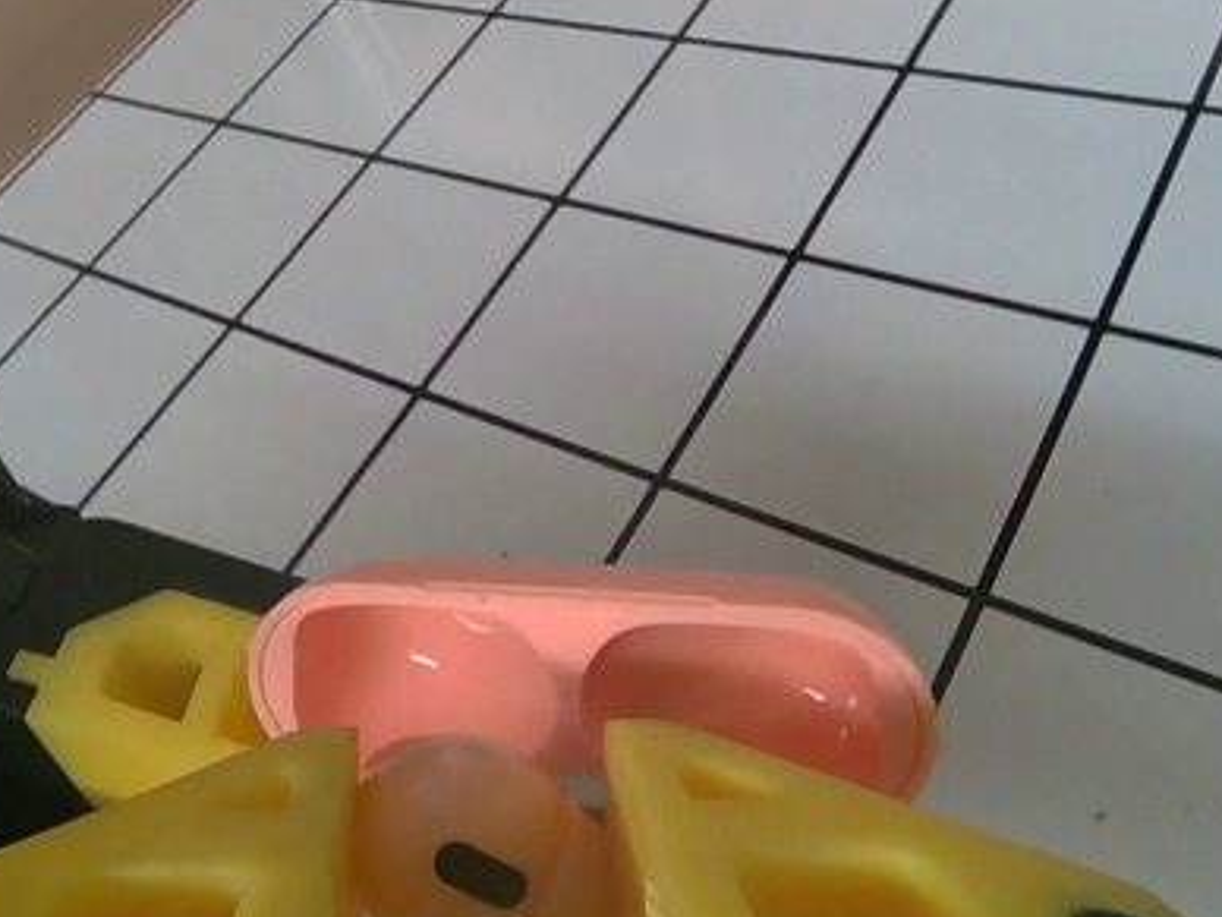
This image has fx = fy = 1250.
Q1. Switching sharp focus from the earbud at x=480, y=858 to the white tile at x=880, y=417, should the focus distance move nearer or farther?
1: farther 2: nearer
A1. 1

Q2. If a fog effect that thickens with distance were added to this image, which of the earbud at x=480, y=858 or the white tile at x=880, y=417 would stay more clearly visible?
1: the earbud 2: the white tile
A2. 1

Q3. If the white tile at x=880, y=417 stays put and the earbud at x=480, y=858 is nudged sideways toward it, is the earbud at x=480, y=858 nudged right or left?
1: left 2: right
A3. 2

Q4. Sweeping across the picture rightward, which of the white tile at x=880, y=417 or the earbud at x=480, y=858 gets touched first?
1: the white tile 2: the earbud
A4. 2

